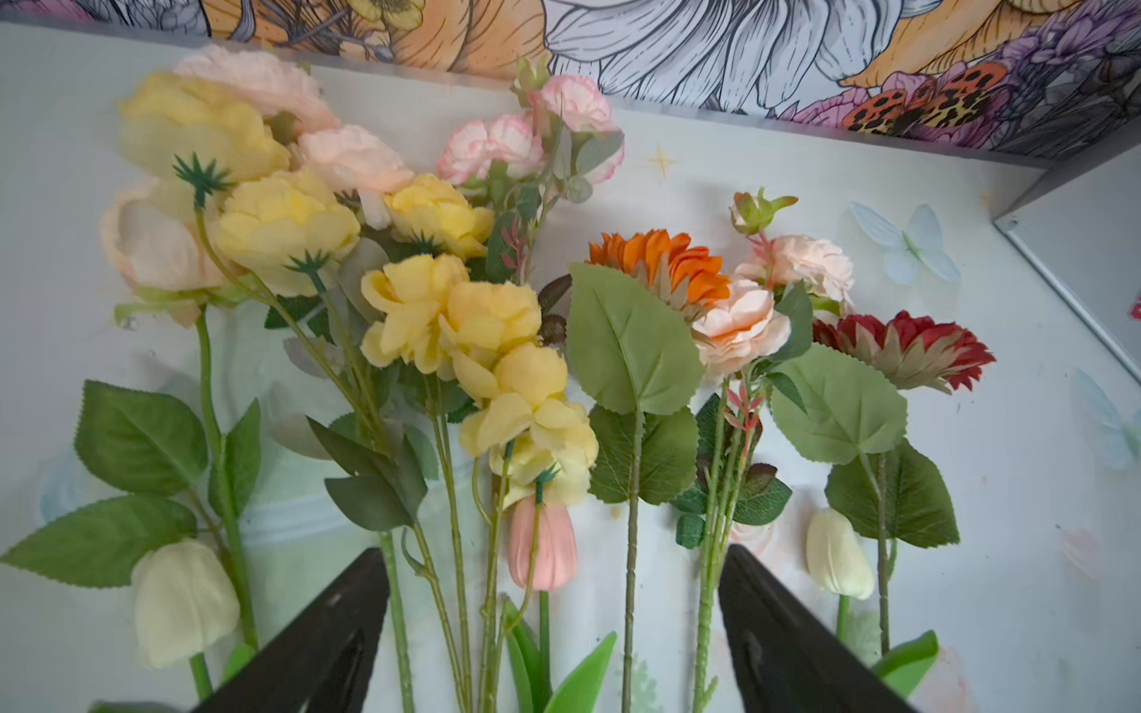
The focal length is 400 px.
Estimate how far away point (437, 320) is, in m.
0.20
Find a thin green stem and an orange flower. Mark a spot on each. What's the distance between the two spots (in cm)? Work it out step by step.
Thin green stem: pixel (639, 417), depth ≈ 22.6 cm
Orange flower: pixel (679, 271), depth ≈ 21.6 cm
Difference in the image plane ≈ 7.8 cm
Depth difference = 22.6 − 21.6 = 1.0 cm
Distance = √(difference in the image plane² + depth difference²) = √(7.8² + 1.0²) = 7.9 cm
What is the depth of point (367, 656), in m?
0.09
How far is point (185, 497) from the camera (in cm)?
19.2
